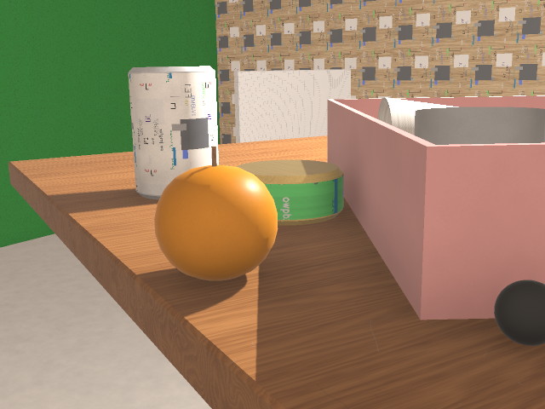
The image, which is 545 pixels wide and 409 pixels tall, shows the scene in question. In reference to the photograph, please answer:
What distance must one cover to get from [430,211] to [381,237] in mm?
97

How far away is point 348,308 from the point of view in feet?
0.911

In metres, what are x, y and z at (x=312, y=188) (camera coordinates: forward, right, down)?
(0.421, 0.027, -0.011)

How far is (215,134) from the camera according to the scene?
0.529 m

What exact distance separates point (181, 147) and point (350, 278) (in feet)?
0.774

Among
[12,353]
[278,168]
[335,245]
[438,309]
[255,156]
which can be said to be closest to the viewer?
[438,309]

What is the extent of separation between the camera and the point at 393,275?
1.044 ft

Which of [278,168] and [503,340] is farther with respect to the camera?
[278,168]

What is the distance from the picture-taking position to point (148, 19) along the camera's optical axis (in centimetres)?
447.9

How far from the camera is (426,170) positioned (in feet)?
0.821

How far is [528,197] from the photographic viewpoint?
25.3 centimetres

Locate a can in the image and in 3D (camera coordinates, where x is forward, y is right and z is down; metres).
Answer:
(301, 189), at (0.419, 0.020, -0.010)

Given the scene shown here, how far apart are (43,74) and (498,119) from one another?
12.692 ft

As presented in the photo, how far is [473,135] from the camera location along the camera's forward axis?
0.407 meters

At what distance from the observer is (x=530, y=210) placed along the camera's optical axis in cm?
25.4

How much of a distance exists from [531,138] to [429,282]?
19.8cm

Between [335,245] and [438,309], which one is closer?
[438,309]

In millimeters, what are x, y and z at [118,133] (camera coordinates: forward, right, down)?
(4379, -1100, -509)
